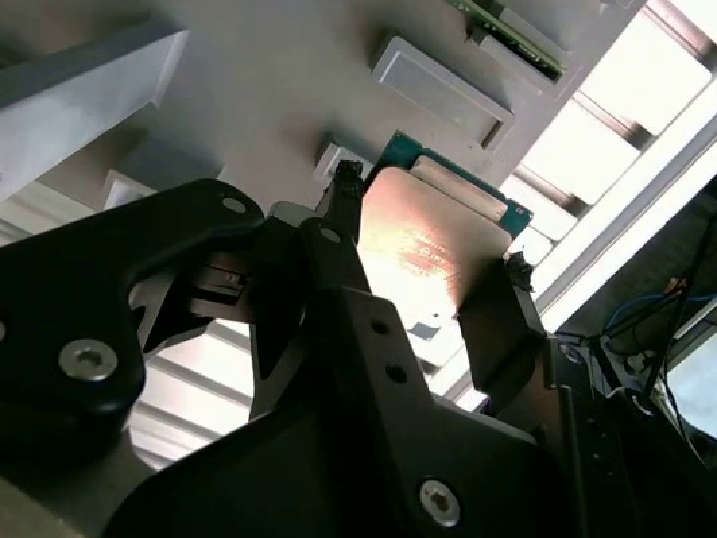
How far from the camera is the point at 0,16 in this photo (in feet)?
0.690

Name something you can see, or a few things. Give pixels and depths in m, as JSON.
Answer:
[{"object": "cpu", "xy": [425, 247], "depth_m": 0.147}]

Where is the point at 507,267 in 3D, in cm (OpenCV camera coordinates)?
(4.1, 0.0, 14.5)

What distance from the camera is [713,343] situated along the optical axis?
1.156 metres

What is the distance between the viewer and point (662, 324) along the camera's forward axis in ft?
4.051

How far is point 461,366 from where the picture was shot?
0.986ft

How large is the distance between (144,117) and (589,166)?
19.4cm

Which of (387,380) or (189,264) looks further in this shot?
(189,264)

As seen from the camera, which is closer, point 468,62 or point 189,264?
point 189,264

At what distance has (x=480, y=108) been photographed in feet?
0.683

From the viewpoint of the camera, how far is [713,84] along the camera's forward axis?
0.215 metres

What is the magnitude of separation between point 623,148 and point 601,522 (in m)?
0.203

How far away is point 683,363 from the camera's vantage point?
119.2 cm

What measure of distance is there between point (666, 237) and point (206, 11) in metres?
1.250

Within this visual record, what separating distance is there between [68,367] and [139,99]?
6.44 inches

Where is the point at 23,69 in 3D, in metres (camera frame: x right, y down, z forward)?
(-0.079, -0.047, 0.130)

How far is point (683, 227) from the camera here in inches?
46.23

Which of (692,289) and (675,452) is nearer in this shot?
(675,452)
